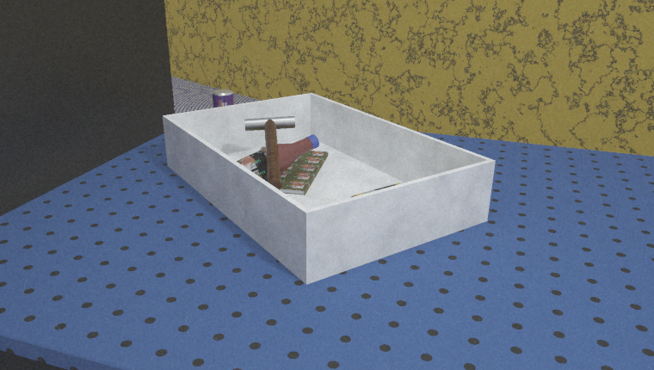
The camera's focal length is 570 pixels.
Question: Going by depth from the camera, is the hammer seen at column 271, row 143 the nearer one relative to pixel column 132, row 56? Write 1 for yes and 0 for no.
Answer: 1

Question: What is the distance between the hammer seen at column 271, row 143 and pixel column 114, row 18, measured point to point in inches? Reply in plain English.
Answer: The estimated distance from pixel column 114, row 18 to the hammer seen at column 271, row 143 is 26.3 inches.

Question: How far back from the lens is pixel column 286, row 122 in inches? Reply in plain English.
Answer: From where the picture was taken, pixel column 286, row 122 is about 49.3 inches away.

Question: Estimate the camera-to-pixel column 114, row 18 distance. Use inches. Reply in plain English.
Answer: Pixel column 114, row 18 appears at a camera distance of 58.8 inches.

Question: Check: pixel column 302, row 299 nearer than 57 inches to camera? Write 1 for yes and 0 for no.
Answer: 1

